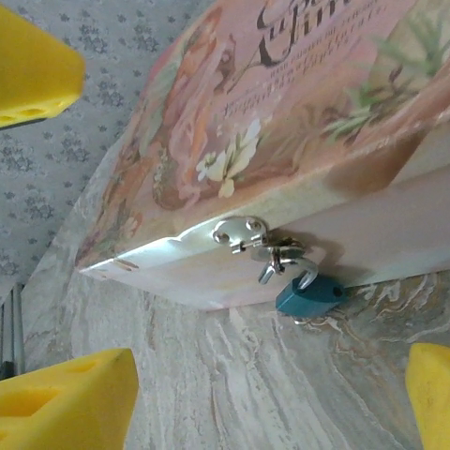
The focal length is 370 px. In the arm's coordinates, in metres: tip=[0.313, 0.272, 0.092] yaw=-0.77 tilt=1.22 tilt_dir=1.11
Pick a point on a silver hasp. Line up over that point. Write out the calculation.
Silver hasp: pixel (246, 233)
Going straight down, the gripper lands at: (400, 408)
Offset right in the picture ≈ -0.009 m
Offset up in the picture ≈ 0.045 m
Picture right, in the arm's axes = (cos(yaw), sin(yaw)) = (cos(-0.77), sin(-0.77)) = (0.718, -0.696)
Picture up, in the arm's axes = (-sin(yaw), cos(yaw)) = (0.696, 0.718)
Move = offset right × picture right + offset up × picture up = -0.009 × (0.718, -0.696) + 0.045 × (0.696, 0.718) = (0.025, 0.039) m
Goal = tip + move = (0.313, 0.272) + (0.025, 0.039) = (0.338, 0.311) m
Distance to move = √(0.025² + 0.039²) = 0.046 m
Lined up before the move (within 0.02 m)? 0.046 ≥ 0.02, so no
